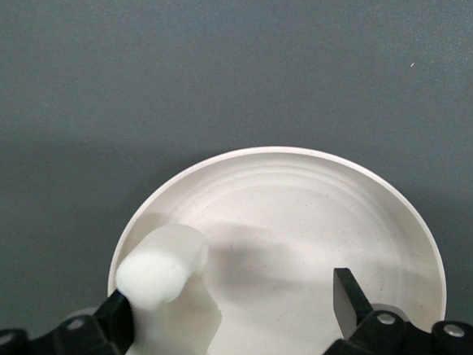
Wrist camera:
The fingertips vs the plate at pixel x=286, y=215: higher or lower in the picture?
lower
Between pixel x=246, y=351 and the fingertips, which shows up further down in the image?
pixel x=246, y=351
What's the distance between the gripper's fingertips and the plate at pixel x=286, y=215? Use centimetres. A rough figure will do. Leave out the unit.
5
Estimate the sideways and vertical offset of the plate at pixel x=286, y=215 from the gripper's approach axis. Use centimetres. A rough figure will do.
3 to the right and 3 up
